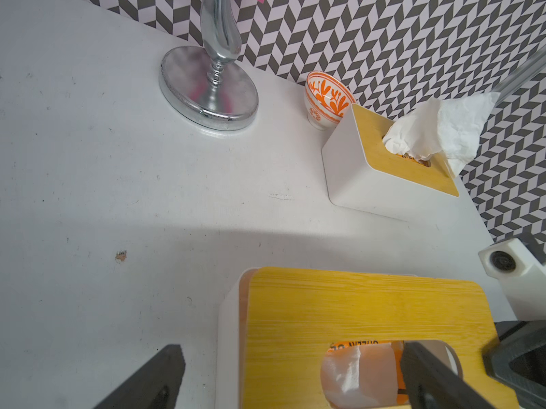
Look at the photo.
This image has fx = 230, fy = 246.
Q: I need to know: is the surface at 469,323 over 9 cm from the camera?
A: yes
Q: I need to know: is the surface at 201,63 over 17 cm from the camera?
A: yes
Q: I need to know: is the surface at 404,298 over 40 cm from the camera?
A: no
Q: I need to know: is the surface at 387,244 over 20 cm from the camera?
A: yes
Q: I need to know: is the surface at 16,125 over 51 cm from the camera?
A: no
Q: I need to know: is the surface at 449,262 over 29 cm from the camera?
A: yes
